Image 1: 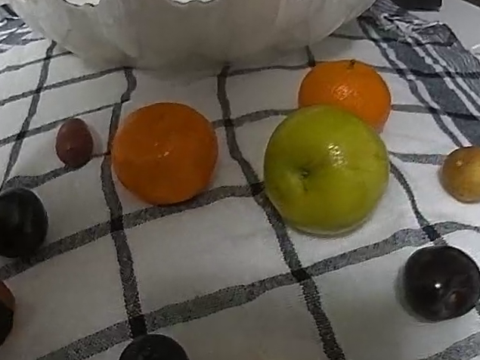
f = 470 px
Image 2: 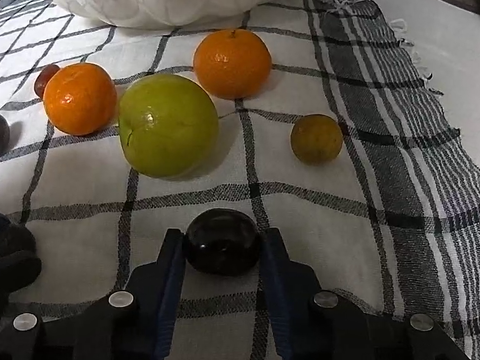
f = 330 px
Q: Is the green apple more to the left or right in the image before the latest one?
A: Right.
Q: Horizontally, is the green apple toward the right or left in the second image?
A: Left.
